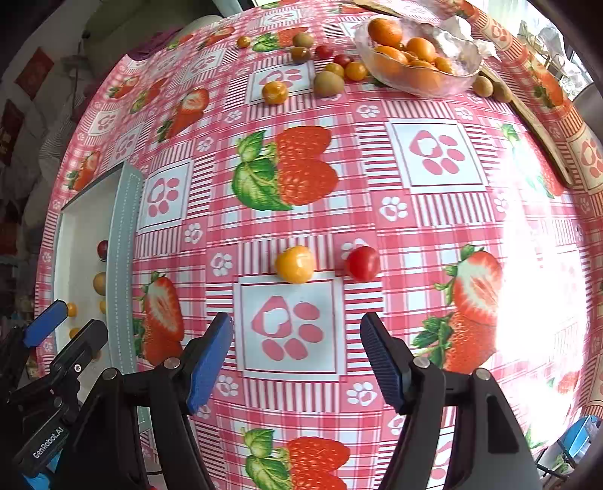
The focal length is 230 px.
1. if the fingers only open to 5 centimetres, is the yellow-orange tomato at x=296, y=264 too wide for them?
No.
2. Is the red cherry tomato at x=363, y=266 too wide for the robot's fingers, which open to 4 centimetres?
No.
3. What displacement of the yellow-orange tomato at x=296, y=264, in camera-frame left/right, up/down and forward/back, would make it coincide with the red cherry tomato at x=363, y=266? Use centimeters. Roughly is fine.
4 centimetres to the right / 0 centimetres down / 1 centimetre back.
